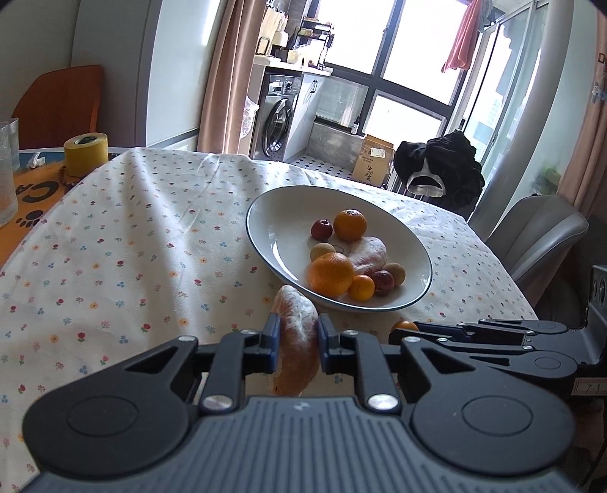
- I need the actual distance from pixel (224,94) to pixel (220,29), not the on-screen one. Measure in centimeters. Just the number.
= 30.0
- What's the 3D distance pixel (331,186) to pixel (159,183) in centimeters? Just the number.
= 28.3
- How far away does pixel (159,183) sit from the point where this was shot in centimeters? Just the number.
= 35.9
- Tell me how far into the scene pixel (331,186) sits, measured from the camera. Measure in centimeters. Just the number.
= 48.1
- Depth check: which is nearer the camera, pixel (425,343) or pixel (220,29)?
= pixel (425,343)
- Of pixel (224,94) and pixel (146,38), which lies nearer to the camera?
= pixel (146,38)
- What's the distance to pixel (122,58) from the camera position in centimeters? Just the number.
= 63.0
